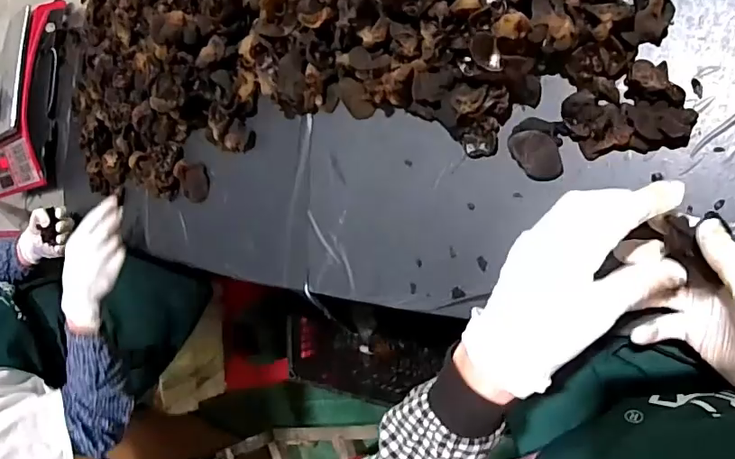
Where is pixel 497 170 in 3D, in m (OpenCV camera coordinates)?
(0.110, -0.050, 0.455)

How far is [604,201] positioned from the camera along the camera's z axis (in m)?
0.31

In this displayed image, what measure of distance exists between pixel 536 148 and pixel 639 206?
5.17 inches

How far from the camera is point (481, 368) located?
1.052 ft

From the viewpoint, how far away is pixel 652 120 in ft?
1.19

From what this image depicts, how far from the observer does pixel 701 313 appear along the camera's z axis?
0.33 m

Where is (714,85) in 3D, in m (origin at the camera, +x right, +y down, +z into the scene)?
(0.265, -0.109, 0.356)

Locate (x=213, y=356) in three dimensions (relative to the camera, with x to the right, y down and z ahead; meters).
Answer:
(-0.324, 0.259, 1.081)

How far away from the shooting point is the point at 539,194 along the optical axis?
439mm

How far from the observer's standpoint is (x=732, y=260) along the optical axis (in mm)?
275

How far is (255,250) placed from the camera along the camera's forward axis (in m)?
0.60

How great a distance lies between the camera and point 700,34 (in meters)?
0.36

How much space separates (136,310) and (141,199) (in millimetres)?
285

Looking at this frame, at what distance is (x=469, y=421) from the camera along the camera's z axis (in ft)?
1.10
